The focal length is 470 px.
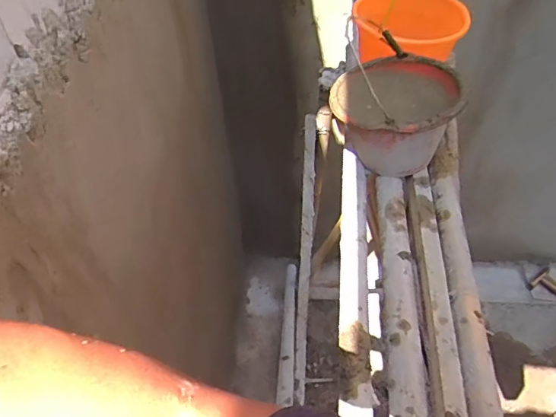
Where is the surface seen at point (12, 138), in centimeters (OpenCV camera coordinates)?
(-38.3, -10.0, 67.6)

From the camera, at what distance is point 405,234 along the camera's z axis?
1.018 metres

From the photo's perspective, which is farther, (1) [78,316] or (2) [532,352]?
(2) [532,352]

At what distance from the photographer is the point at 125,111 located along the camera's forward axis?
106.3cm

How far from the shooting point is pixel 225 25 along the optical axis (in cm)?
208.6

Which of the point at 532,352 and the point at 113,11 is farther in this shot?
the point at 532,352

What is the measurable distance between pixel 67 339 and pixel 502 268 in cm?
282.4

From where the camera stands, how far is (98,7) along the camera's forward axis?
922 millimetres

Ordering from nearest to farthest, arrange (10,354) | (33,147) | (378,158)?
1. (10,354)
2. (33,147)
3. (378,158)

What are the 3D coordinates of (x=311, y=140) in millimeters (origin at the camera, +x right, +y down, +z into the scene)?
(111, -226, 1558)

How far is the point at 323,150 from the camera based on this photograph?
166.8cm

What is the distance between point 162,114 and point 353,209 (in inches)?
27.55

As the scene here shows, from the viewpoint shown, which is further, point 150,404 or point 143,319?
point 143,319

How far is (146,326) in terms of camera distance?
1.249 metres

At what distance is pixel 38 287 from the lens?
0.734m

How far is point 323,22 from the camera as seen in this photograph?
6.554 ft

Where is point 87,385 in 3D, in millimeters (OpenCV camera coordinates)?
(-85, 79, 210)

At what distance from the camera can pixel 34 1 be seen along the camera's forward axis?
0.746 metres

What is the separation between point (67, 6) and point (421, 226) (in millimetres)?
809

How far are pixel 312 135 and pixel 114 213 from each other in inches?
28.87

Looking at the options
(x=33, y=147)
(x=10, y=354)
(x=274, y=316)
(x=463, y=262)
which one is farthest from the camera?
(x=274, y=316)

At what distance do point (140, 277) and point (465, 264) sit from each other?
77.3cm

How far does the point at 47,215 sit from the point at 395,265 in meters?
0.642
